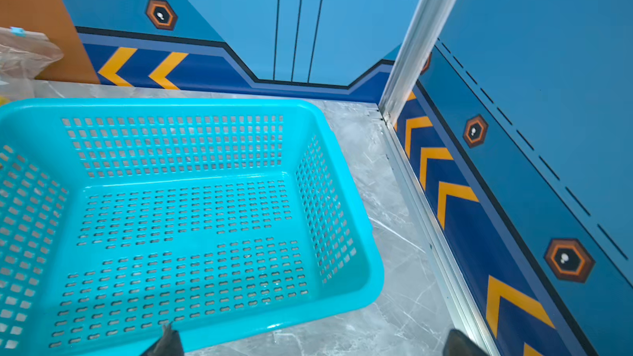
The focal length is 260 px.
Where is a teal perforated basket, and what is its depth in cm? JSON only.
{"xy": [131, 215], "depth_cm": 33.4}
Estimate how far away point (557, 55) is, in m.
0.297
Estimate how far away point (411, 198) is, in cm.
46.9
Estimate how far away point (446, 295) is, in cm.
36.7
